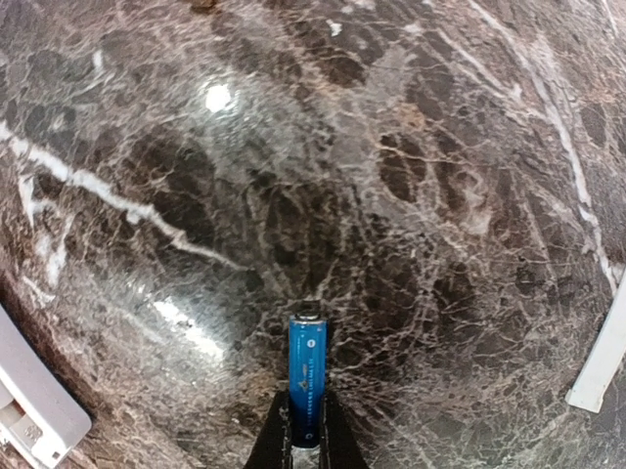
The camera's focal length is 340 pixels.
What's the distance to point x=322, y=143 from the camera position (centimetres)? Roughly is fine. 9 centimeters
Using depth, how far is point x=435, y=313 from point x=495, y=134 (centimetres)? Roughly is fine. 6 centimeters
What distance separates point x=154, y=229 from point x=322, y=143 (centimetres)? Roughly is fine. 6 centimeters
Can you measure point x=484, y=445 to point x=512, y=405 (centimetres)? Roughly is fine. 2 centimeters
